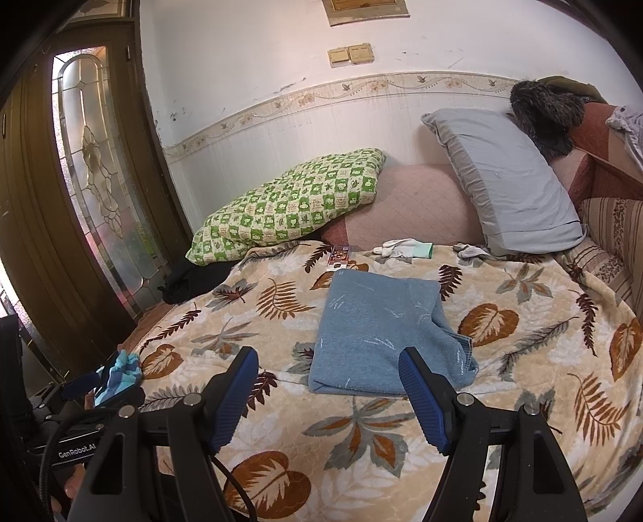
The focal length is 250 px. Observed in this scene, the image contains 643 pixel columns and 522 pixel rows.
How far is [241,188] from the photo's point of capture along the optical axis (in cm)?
113.8

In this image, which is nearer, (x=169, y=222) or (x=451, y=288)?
(x=451, y=288)

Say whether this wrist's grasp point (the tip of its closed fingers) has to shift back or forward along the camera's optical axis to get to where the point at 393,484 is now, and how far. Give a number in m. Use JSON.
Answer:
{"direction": "forward", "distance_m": 0.105}

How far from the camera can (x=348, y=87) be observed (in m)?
0.748

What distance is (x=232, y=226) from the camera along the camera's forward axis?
728mm

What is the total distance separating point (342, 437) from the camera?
31.1 centimetres

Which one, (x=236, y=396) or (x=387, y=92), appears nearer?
(x=236, y=396)

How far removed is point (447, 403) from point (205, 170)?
140.4 cm

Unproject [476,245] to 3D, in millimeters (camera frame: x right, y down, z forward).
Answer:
(461, -114, 649)

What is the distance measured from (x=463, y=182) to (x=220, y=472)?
90.4cm

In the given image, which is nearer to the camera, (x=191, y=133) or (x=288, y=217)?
(x=288, y=217)

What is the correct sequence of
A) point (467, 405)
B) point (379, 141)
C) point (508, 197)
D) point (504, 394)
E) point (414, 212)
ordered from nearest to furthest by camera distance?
1. point (467, 405)
2. point (504, 394)
3. point (508, 197)
4. point (414, 212)
5. point (379, 141)

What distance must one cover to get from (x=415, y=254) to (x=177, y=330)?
0.707 m

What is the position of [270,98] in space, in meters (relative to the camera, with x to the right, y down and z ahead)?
(-0.243, -0.800, 0.837)

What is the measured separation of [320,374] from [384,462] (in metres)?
0.169

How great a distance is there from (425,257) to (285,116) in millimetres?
819

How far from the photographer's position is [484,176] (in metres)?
0.528

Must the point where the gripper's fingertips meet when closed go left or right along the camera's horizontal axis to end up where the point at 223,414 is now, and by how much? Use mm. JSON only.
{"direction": "left", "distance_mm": 40}

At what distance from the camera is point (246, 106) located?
875 millimetres

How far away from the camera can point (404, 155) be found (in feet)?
2.828

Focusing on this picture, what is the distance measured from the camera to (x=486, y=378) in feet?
1.070

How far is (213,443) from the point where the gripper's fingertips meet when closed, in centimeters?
7.7

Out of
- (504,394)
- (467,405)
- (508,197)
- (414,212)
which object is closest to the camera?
(467,405)

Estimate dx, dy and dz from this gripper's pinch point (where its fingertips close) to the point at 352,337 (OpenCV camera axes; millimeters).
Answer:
(42, 53, 261)

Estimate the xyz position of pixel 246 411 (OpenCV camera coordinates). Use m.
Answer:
(-0.137, 0.224, 0.369)

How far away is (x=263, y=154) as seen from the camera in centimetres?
100.3

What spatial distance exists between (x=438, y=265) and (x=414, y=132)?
1.876ft
